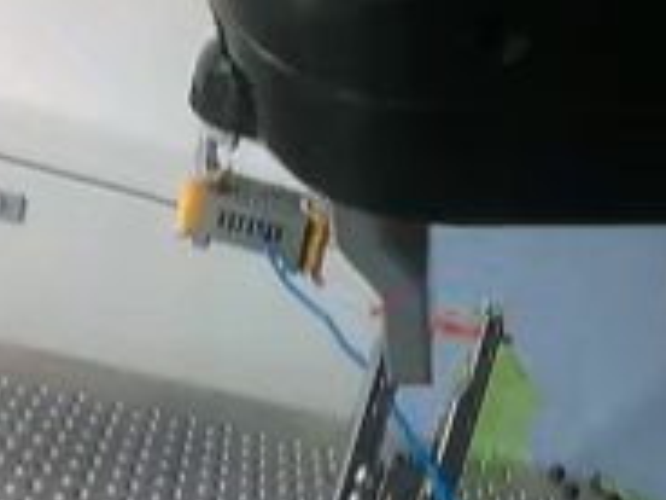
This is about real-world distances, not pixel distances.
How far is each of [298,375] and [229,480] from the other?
0.595m

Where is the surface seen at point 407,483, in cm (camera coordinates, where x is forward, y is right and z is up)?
(28.5, 1.9, -6.1)

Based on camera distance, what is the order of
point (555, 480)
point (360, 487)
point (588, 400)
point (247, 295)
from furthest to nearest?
point (247, 295) > point (588, 400) > point (555, 480) > point (360, 487)

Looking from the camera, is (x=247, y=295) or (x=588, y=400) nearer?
(x=588, y=400)

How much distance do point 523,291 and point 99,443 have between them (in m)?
0.583

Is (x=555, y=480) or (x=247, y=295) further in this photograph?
(x=247, y=295)

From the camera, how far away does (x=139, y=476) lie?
0.539 metres

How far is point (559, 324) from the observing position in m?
1.025

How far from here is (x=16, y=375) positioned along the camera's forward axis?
63.1 cm

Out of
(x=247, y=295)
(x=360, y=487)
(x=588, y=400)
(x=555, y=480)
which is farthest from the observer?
(x=247, y=295)

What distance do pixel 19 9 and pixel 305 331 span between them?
51.1 cm

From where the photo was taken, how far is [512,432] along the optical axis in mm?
731

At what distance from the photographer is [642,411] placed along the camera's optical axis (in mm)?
936

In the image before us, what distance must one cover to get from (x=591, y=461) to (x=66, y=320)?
547 millimetres

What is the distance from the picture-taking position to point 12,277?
1.125m

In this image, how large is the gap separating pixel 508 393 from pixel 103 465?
0.296 metres

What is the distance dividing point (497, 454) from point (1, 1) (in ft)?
2.886

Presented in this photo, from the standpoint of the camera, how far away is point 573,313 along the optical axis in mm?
1039

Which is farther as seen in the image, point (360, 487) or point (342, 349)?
point (342, 349)

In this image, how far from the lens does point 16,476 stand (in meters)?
0.510

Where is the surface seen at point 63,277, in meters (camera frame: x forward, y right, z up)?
(1.128, -0.263, -0.028)

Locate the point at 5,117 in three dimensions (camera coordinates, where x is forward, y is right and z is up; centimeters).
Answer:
(123.8, -34.4, 13.8)

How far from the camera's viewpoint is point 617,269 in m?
1.101
